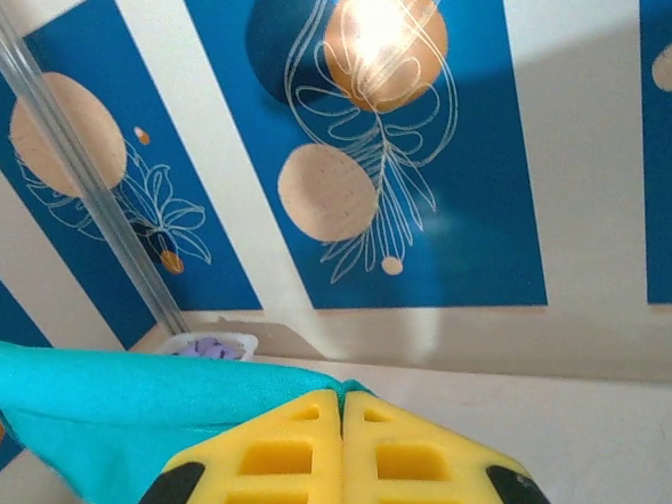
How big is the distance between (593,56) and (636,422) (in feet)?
1.551

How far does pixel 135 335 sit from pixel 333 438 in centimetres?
102.9

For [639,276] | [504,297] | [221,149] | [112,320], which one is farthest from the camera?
[112,320]

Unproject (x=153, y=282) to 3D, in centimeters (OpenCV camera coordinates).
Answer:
(-41.1, 6.8, 100.9)

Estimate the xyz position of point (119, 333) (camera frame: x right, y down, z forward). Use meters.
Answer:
(-0.462, 0.174, 0.953)

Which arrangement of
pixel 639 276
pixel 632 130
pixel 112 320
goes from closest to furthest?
pixel 632 130, pixel 639 276, pixel 112 320

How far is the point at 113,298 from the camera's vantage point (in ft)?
3.099

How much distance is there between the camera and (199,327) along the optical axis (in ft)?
3.485

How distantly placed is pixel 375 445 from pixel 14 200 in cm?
93.0

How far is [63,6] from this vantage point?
72.3 centimetres

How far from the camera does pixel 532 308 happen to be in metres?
0.672

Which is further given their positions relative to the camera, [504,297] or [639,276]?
[504,297]

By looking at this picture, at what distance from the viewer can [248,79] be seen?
66.0 cm

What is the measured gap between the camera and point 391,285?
75.9 cm

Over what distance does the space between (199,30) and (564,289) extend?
2.121 ft

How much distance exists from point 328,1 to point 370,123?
16.0cm

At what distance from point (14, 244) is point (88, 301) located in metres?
0.173

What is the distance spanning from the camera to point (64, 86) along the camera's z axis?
0.815 metres

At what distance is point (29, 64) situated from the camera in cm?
80.4

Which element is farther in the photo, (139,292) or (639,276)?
(139,292)

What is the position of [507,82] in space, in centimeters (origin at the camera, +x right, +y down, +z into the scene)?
(20.2, -20.0, 52.6)

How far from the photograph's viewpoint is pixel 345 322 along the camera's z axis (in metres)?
0.850

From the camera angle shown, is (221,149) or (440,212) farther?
(221,149)
